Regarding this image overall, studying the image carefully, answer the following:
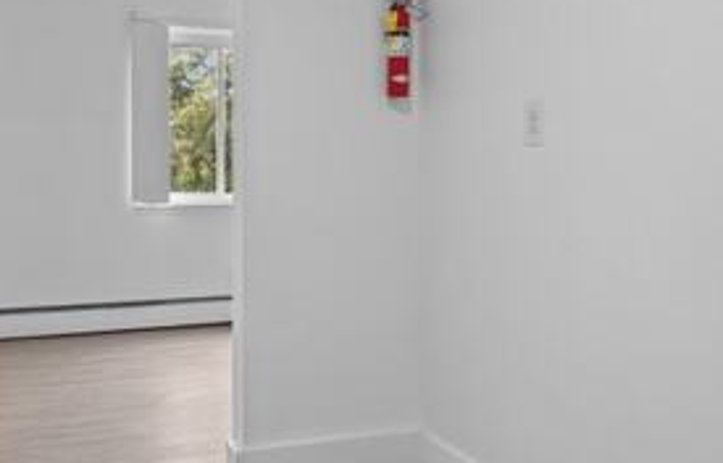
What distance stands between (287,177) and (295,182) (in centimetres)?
3

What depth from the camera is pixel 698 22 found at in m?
1.75

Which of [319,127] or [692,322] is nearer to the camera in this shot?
[692,322]

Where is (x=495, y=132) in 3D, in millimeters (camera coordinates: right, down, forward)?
(408, -315, 2456)

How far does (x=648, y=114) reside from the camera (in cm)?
190

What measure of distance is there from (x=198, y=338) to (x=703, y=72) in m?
3.79

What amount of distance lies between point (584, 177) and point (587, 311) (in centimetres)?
35

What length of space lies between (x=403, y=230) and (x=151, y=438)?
1336 millimetres

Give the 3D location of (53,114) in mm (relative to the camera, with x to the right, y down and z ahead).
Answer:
(-1990, -758, 4777)

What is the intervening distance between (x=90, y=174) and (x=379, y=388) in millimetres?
2914

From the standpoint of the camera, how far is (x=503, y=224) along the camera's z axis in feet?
8.01

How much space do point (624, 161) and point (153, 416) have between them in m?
2.33

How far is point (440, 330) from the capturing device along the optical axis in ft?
9.17

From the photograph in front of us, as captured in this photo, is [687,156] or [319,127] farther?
[319,127]

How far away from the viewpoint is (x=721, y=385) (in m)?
1.75

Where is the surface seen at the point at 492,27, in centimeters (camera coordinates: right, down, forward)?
(40, -64, 244)

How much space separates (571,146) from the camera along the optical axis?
2.15m

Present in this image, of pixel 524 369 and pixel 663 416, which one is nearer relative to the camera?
pixel 663 416

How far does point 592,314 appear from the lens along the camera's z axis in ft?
6.92

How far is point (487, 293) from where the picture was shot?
2.53 meters

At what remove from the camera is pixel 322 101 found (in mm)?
2702
